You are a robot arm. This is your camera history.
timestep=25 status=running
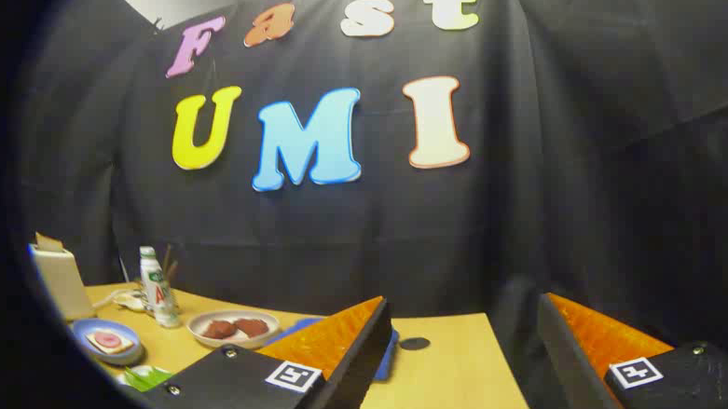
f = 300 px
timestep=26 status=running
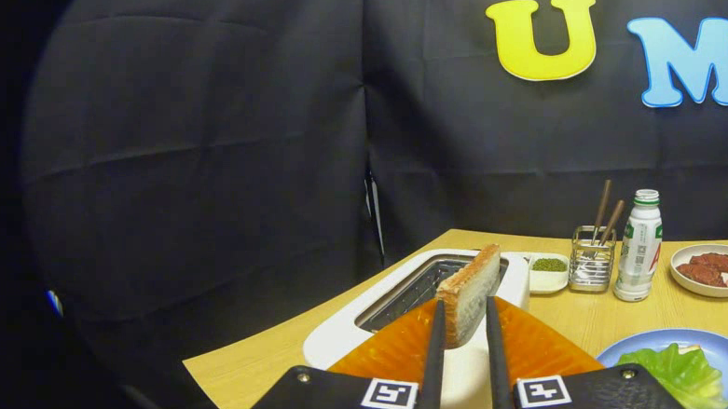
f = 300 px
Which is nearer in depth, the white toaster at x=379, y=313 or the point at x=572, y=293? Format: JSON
{"answer": "white toaster at x=379, y=313"}

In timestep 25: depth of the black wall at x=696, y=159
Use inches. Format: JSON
{"answer_in": 8.2}

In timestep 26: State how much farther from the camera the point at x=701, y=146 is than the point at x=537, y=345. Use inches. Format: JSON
{"answer_in": 10.3}

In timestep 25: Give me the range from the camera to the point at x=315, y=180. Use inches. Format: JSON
{"answer_in": 31.9}

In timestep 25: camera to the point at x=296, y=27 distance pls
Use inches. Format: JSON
{"answer_in": 35.9}

